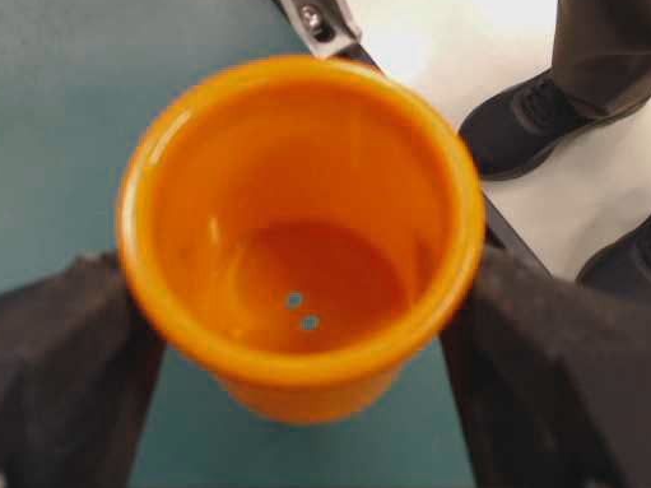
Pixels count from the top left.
Please report how much more distance separates the camera from the point at (556, 193) than from the point at (29, 42). Give it in centimeters. Roughly is fine.

100 cm

Does the point at (112, 105) or the point at (229, 412) sit farther from the camera?

the point at (112, 105)

Which is the more faraway one, the point at (133, 107) or the point at (552, 331)?

the point at (133, 107)

